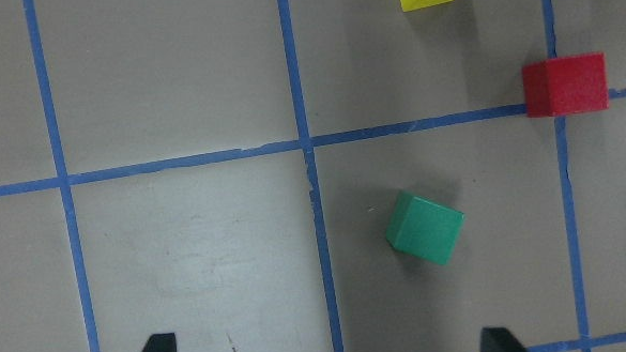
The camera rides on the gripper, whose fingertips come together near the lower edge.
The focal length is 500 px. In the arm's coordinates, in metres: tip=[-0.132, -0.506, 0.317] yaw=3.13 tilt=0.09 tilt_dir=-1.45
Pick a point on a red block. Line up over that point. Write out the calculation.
Red block: pixel (563, 86)
Spot straight below the gripper: (306, 214)
Gap right in the picture ≈ 0.219 m
Gap up in the picture ≈ 0.113 m
Picture right, in the arm's axes = (cos(yaw), sin(yaw)) = (cos(3.13), sin(3.13)) = (-1.000, 0.012)
Picture up, in the arm's axes = (-sin(yaw), cos(yaw)) = (-0.012, -1.000)
Move = gap right × picture right + gap up × picture up = 0.219 × (-1.000, 0.012) + 0.113 × (-0.012, -1.000) = (-0.220, -0.110) m
Goal = tip + move = (-0.132, -0.506) + (-0.220, -0.110) = (-0.352, -0.616) m
Length of the move = √((-0.220)² + (-0.110)²) = 0.246 m
Lined up already (within 0.02 m)? 0.246 ≥ 0.02, so no
